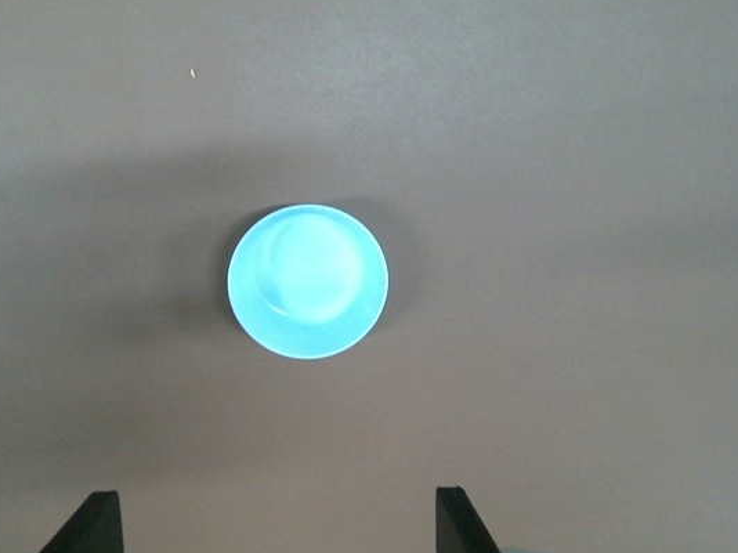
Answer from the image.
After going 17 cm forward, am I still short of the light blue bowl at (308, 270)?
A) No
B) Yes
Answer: B)
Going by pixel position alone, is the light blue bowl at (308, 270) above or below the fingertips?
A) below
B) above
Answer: B)
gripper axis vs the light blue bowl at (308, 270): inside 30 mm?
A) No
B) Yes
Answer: A)
